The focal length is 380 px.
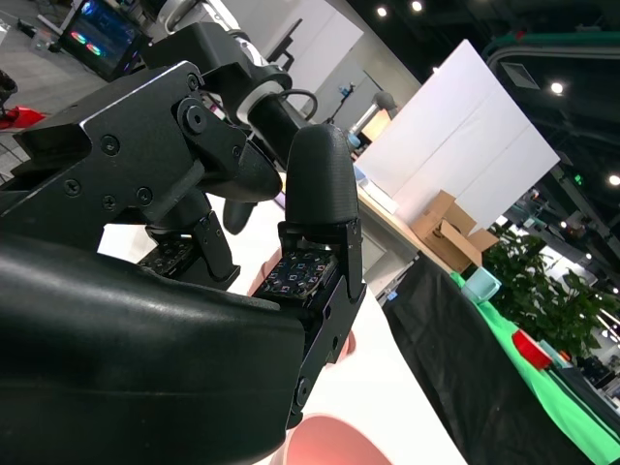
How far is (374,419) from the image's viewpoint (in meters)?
0.404

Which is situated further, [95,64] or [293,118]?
[95,64]

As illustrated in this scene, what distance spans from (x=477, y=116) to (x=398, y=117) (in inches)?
19.17

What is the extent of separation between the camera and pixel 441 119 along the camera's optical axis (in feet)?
7.344

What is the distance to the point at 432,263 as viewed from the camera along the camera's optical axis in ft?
3.893

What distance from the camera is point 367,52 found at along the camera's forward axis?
4658 millimetres

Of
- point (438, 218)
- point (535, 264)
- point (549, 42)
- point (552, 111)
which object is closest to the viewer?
point (438, 218)

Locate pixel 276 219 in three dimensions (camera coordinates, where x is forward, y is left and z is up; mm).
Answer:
(731, 69, 29)

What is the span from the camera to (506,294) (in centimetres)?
387.1

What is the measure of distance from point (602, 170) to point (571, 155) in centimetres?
39.9

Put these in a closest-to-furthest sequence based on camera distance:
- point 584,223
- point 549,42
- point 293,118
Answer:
1. point 293,118
2. point 549,42
3. point 584,223

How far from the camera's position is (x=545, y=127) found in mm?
4617

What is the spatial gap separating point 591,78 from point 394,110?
2526mm

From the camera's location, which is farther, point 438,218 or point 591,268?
point 591,268

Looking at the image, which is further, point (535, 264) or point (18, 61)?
point (535, 264)

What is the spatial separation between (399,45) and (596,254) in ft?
12.536

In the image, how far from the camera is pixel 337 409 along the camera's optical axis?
37.0cm

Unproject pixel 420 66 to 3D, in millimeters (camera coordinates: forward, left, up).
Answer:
(4833, -1374, 2141)

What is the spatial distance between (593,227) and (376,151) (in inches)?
171.19

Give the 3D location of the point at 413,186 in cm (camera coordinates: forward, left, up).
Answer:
(233.8, -61.3, 29.4)

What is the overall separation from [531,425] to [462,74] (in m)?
1.952

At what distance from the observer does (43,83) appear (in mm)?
2190

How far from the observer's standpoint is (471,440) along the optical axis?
85.3 centimetres
